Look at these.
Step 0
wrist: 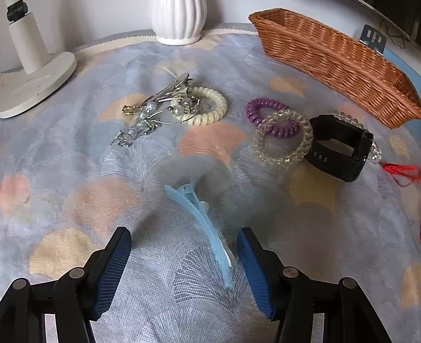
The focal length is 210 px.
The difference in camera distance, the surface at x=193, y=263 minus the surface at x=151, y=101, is -80 millimeters.
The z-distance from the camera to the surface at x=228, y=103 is 204 millimeters.
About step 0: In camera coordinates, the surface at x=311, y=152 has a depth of 156 millimeters.
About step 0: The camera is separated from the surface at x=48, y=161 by 148 millimeters.
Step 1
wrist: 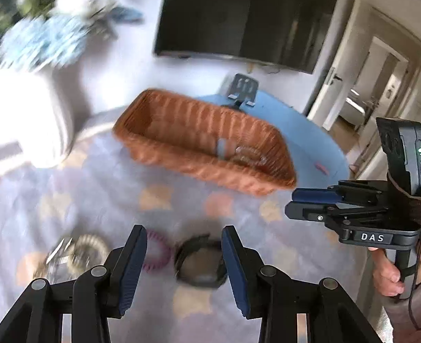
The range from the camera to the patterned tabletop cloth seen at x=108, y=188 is 273 millimeters.
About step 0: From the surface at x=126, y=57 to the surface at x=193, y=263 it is 284 millimeters.
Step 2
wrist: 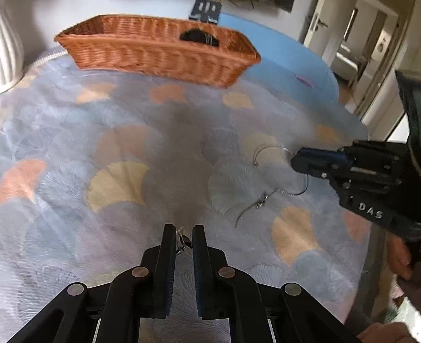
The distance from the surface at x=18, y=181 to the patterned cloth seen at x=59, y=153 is 48 millimeters.
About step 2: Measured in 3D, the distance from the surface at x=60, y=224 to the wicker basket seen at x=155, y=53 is 218 millimeters.
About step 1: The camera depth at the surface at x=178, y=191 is 310 millimeters.
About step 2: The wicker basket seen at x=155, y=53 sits 227 millimeters from the camera.
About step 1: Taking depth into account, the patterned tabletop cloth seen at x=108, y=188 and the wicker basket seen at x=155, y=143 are 94 millimeters apart.
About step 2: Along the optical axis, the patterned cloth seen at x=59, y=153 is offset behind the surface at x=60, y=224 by 36 millimeters.
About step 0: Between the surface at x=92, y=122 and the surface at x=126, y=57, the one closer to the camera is the surface at x=92, y=122.
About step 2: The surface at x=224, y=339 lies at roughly 99 millimeters from the camera.
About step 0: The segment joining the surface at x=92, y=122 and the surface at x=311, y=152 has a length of 198 millimeters.
